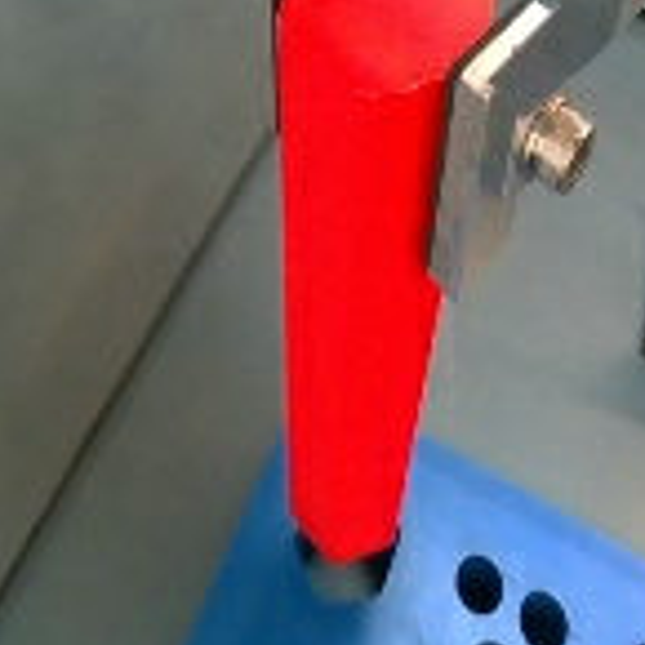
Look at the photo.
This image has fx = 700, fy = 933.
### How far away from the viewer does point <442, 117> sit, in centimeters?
12.5

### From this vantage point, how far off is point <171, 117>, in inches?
15.6

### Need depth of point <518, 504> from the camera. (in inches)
11.5

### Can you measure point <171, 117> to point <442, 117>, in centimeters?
29.8

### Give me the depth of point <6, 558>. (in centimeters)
32.4

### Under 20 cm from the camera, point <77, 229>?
No

